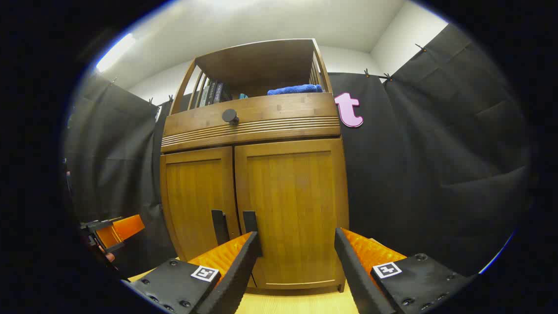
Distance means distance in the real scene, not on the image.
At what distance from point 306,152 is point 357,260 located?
1.057ft

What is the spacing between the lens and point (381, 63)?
1107 millimetres

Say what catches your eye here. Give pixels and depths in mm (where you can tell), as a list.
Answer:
- blue towel (295, 89): 455 mm
- light wooden table (297, 313)

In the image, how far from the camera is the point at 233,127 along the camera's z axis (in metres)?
0.417

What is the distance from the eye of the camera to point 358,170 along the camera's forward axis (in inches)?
31.80

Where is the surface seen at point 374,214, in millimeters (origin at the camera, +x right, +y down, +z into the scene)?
(546, 374, 735)

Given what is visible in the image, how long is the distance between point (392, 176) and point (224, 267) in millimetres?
994

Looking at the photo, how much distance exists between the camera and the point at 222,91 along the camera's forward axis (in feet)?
2.138

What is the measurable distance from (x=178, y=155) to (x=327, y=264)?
573 mm

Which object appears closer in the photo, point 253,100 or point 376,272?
point 376,272

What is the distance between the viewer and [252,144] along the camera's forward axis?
1.349 feet

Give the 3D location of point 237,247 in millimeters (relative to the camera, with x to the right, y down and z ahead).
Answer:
(-37, 86, 109)

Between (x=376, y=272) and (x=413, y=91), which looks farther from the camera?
(x=413, y=91)

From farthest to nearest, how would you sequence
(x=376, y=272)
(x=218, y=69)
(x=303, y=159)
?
(x=218, y=69), (x=303, y=159), (x=376, y=272)

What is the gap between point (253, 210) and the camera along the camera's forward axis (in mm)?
377

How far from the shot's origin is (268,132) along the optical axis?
15.95 inches

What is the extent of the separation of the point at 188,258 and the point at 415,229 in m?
1.266

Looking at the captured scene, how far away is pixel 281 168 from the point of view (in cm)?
38.5
